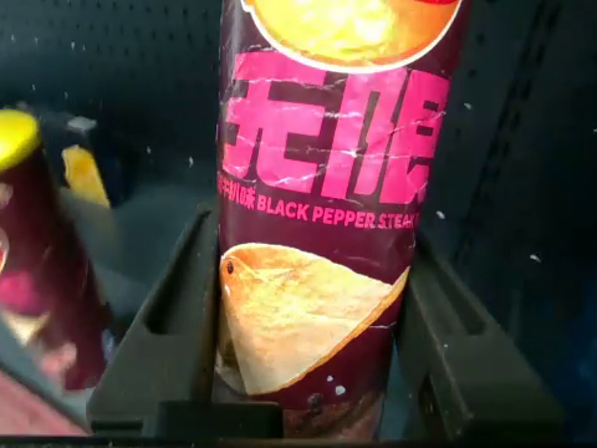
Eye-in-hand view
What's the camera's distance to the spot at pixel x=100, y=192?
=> 0.489 m
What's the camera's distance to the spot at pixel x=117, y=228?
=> 0.487 m
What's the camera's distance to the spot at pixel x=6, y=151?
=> 0.176 m
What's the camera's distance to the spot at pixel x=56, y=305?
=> 0.223 m
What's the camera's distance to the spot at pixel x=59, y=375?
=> 0.256 m
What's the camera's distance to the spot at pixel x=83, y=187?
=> 0.497 m
